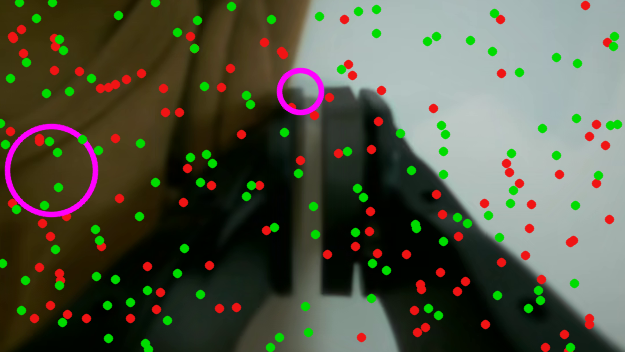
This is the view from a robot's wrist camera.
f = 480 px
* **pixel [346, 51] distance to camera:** 0.123 m.
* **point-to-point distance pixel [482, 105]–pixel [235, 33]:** 0.063 m.
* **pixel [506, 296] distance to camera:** 0.064 m.
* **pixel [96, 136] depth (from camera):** 0.120 m.
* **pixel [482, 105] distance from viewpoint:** 0.110 m.
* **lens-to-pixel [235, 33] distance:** 0.120 m.
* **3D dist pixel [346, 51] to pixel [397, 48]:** 0.013 m.
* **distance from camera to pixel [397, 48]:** 0.118 m.
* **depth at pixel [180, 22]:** 0.118 m.
